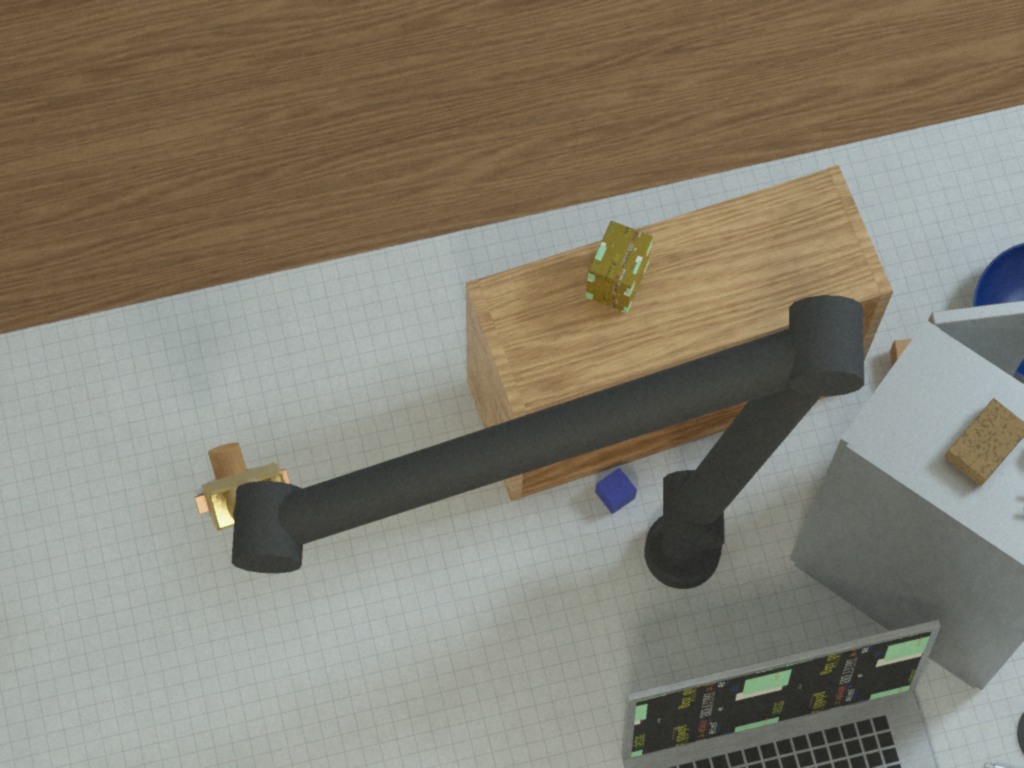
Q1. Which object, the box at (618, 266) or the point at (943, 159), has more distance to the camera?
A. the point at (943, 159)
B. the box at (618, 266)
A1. A. the point at (943, 159)

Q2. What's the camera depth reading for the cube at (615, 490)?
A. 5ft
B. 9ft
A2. B. 9ft

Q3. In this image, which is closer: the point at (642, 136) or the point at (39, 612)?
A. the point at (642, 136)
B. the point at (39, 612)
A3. B. the point at (39, 612)

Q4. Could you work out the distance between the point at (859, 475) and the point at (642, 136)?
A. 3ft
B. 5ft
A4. B. 5ft

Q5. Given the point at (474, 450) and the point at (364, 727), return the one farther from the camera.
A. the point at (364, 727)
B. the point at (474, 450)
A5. A. the point at (364, 727)

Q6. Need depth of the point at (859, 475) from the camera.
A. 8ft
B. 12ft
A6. A. 8ft

